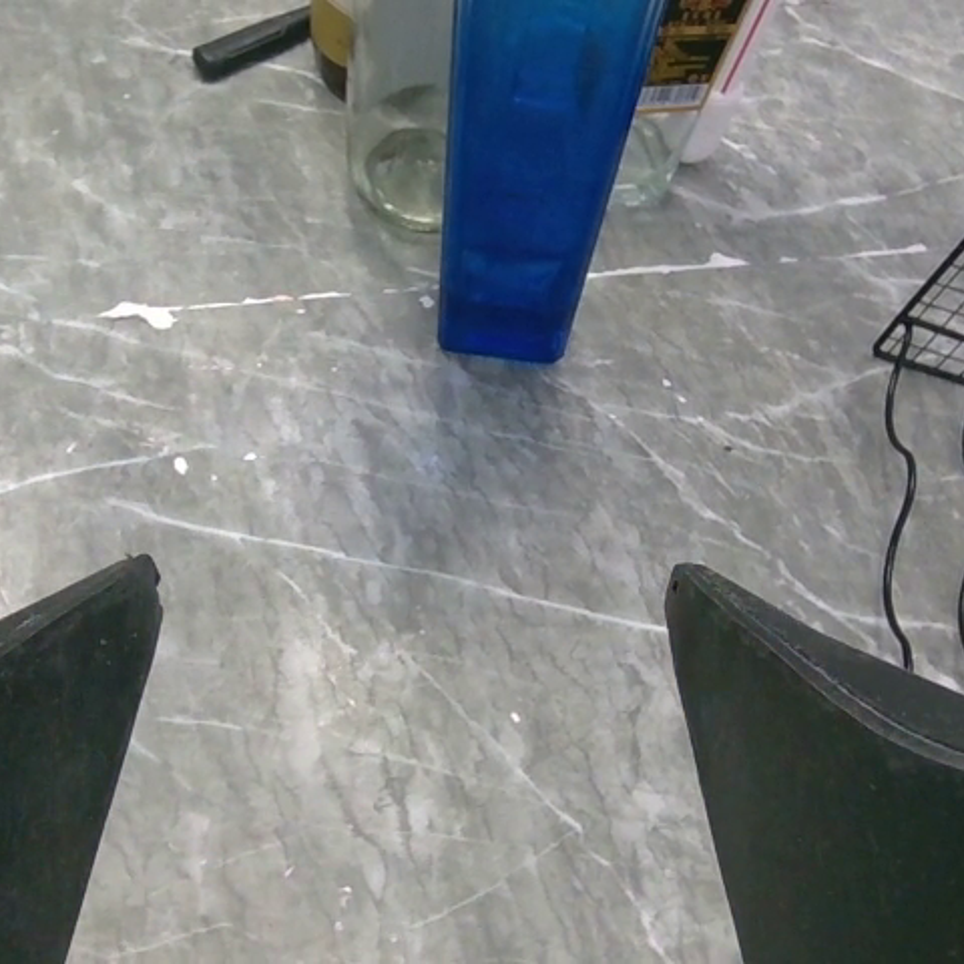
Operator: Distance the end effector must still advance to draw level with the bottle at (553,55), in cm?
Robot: Estimated 19.9cm.
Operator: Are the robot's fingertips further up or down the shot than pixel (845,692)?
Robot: The robot's fingertips are further up in the shot.
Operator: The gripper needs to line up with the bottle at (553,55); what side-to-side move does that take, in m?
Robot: Something like 0.040m to the right.
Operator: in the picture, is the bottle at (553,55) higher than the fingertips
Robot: Yes.
